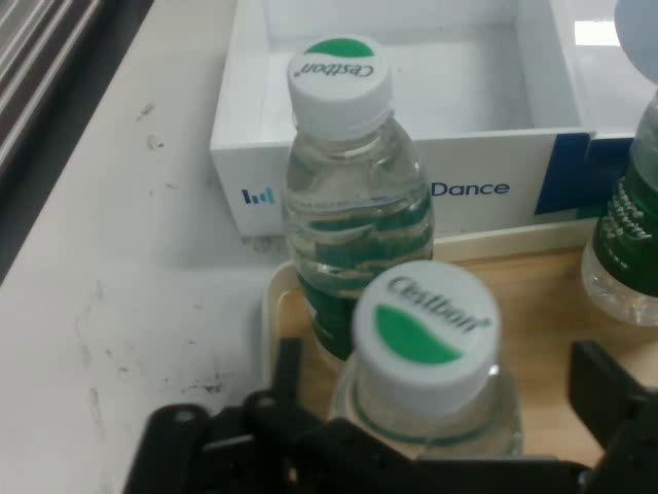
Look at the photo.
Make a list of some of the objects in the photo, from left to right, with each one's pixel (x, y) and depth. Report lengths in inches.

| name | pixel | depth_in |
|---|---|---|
| clear plastic water bottle | [358, 206] | 8.5 |
| clear plastic water bottle | [425, 376] | 5.8 |
| white cardboard box | [515, 112] | 16.9 |
| wooden tray | [533, 274] | 14.0 |
| clear plastic water bottle | [620, 261] | 11.8 |

